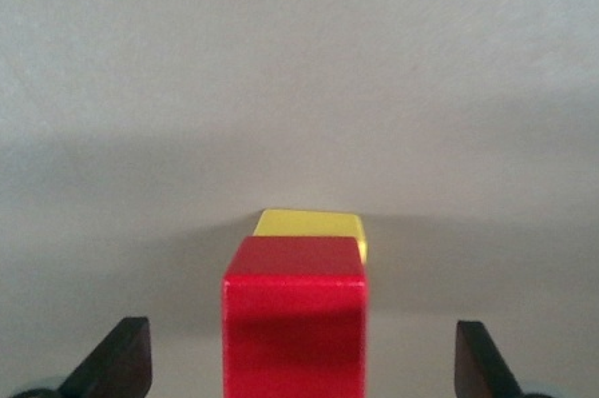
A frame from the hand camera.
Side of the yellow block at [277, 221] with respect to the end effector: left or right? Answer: Left.
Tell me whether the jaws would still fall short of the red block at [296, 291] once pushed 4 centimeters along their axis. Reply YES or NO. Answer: NO.
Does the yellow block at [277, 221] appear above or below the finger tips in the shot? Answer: Above.
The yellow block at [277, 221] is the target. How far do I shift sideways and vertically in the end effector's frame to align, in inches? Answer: 0.8 inches left; 0.9 inches up.
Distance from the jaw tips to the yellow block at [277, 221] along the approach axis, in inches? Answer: 3.8 inches.
